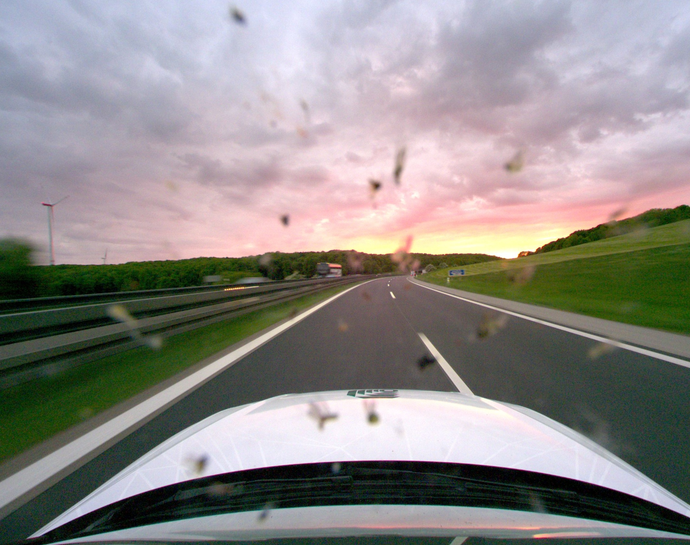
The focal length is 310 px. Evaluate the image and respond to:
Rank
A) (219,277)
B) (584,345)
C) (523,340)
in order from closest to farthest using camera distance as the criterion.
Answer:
(584,345) < (523,340) < (219,277)

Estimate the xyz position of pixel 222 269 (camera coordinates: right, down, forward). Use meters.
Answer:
(-19.45, -0.40, 51.81)

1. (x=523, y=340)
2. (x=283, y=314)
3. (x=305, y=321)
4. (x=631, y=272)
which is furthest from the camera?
(x=631, y=272)

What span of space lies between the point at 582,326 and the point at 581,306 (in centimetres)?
383

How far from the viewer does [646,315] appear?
341 inches

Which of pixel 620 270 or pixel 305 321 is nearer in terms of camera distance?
pixel 305 321

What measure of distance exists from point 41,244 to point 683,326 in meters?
32.0

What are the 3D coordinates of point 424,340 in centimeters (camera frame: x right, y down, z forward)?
(177, 148, 679)

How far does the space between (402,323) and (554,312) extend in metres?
6.08

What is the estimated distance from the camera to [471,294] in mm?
19761

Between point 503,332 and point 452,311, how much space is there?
4.33 m

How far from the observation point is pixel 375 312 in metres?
12.0

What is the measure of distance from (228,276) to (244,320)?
40.6 meters

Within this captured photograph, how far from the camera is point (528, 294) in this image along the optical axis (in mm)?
16228

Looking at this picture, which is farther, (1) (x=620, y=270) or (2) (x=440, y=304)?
(1) (x=620, y=270)

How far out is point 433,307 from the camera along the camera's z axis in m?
13.1

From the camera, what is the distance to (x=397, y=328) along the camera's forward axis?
846cm

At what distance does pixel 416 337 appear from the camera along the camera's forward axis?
719 centimetres

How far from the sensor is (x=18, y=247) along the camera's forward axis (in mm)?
21020

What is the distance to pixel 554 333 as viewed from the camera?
7123mm

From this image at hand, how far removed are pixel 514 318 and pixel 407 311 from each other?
3892 millimetres

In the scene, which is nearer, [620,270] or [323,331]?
[323,331]

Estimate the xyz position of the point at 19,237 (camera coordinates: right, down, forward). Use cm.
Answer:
(-2045, -219, 2136)
